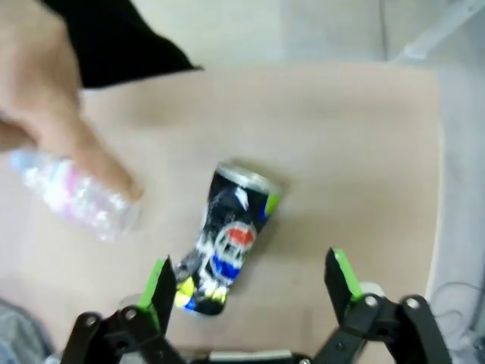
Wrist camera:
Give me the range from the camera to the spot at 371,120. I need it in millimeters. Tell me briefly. The spot at 371,120 sits about 199 millimetres away.
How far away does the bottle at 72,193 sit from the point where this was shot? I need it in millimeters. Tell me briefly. Estimated at 198 millimetres.
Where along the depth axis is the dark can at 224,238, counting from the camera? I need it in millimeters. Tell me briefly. 184 millimetres or so.
